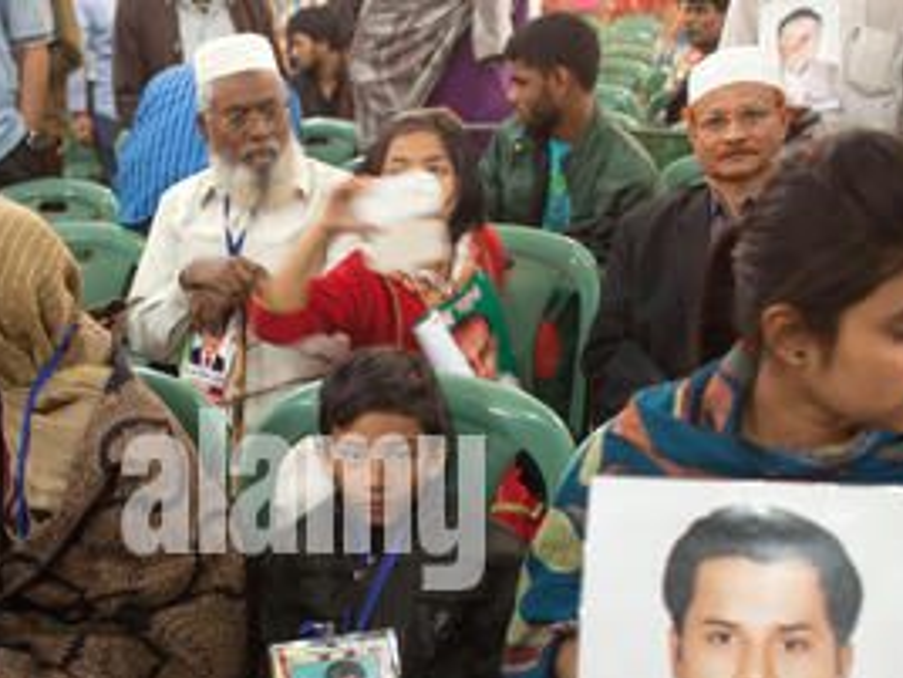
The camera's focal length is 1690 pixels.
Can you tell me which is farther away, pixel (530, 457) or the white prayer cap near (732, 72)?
The white prayer cap near (732, 72), by depth.

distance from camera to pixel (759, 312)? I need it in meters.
I'd say 1.761 meters.

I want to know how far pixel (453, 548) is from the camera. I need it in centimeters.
Roughly 215.0 centimeters from the viewpoint.

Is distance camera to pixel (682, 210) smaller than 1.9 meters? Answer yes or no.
no

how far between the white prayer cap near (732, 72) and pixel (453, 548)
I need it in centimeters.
Just about 126.1 centimeters.

